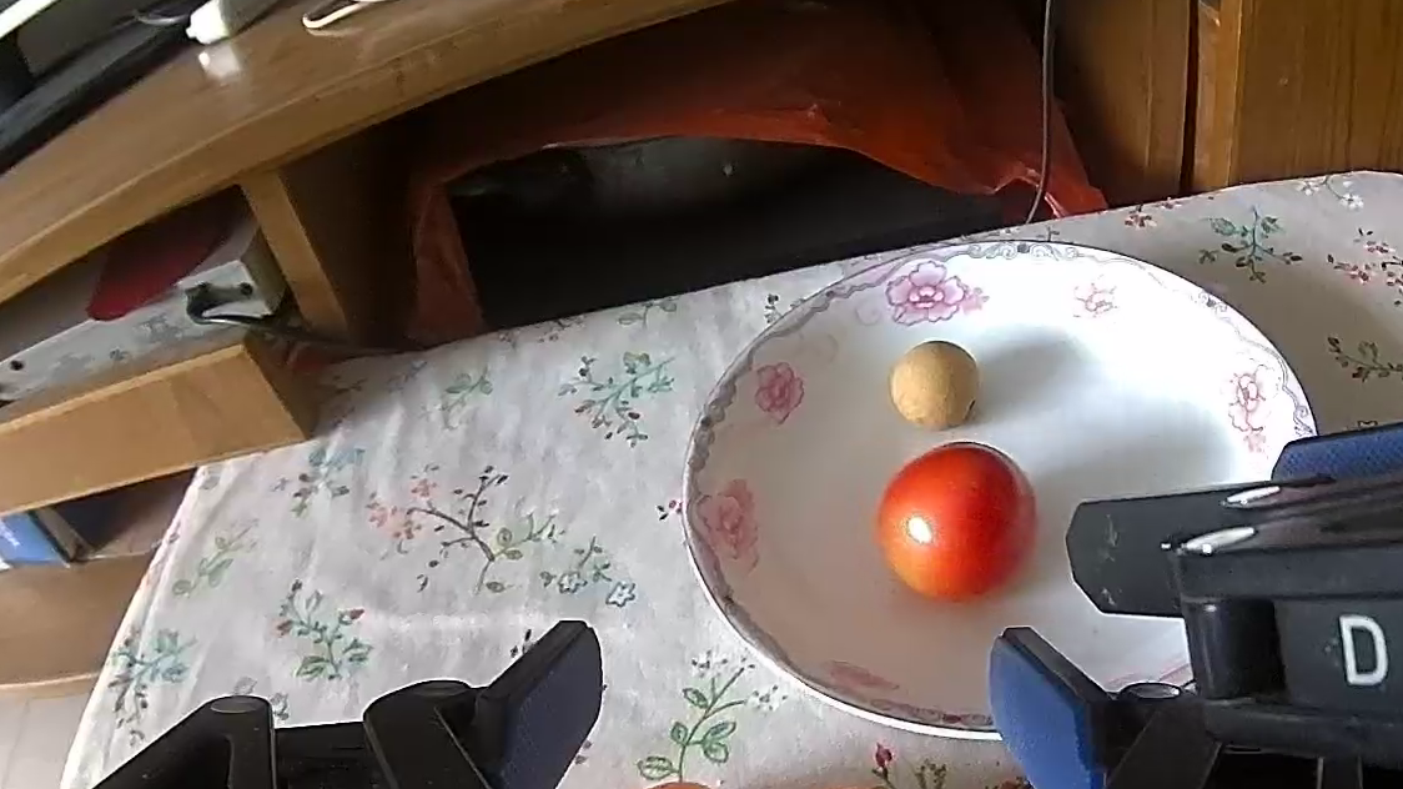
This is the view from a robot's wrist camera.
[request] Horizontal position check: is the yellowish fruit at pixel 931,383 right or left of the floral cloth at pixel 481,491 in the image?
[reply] right
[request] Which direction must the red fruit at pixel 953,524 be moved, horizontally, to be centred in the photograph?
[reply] left
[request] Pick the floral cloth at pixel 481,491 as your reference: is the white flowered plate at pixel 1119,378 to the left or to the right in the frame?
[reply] right
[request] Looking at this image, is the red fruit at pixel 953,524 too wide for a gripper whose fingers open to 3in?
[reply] No
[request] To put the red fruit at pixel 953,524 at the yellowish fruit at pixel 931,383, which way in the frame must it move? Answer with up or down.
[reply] up
